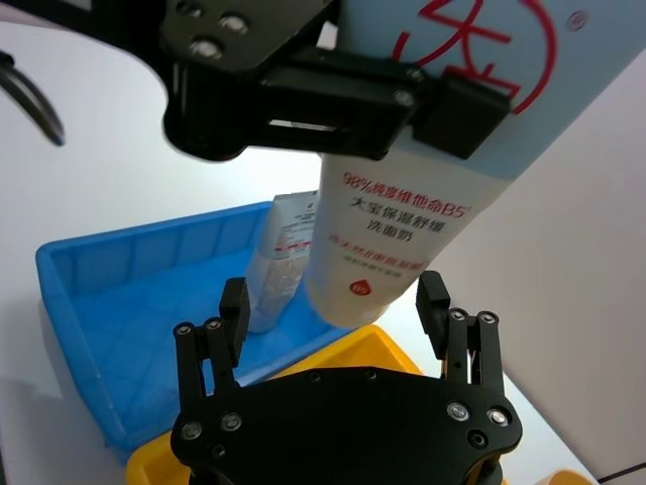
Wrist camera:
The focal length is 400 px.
relative depth pixel (549, 434) wrt the squeeze tube at (404, 202) = 13.3 inches.
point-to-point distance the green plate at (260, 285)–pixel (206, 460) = No green plate visible.
